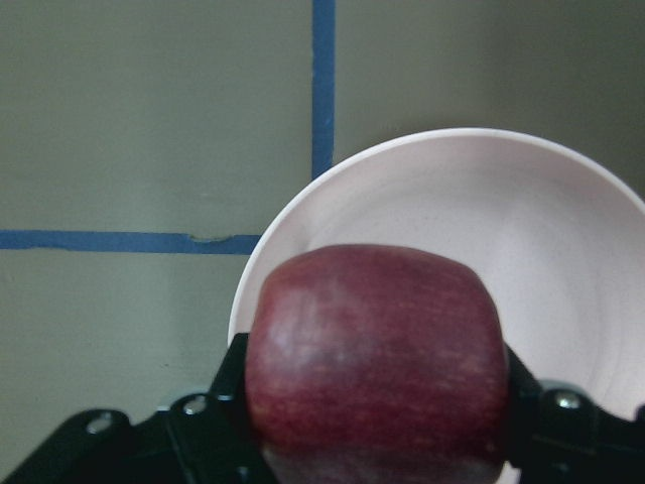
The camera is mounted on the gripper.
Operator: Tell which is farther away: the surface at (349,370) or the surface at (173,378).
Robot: the surface at (173,378)
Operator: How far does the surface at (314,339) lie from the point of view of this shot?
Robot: about 11.5 cm
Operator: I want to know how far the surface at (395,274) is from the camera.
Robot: about 12.4 cm
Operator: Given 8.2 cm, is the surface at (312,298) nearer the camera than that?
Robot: nope
